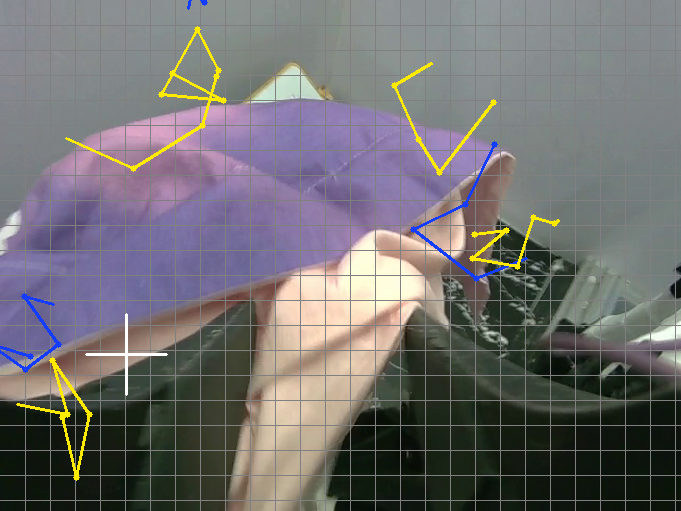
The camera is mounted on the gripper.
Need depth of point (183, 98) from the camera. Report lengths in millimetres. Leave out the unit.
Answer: 737
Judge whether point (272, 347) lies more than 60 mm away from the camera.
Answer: yes
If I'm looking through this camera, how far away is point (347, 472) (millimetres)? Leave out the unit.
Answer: 200
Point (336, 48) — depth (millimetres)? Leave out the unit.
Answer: 1003
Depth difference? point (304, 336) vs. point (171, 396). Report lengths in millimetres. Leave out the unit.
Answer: 57
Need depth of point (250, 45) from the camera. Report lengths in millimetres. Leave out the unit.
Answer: 793
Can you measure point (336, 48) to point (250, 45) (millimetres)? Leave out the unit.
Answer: 286
